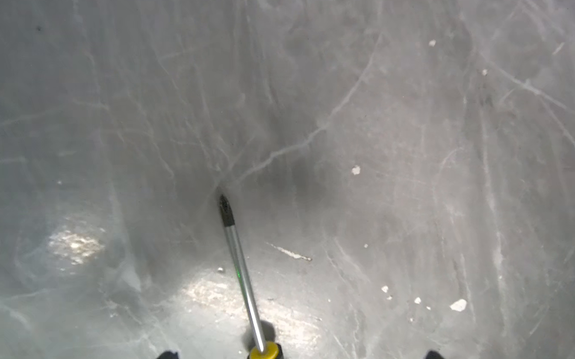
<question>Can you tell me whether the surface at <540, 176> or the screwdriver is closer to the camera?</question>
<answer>screwdriver</answer>
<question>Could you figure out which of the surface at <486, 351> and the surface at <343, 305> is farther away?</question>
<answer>surface at <486, 351></answer>
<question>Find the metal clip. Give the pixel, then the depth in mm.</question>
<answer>can't see any metal clip</answer>
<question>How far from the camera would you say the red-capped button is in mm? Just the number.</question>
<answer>not visible</answer>
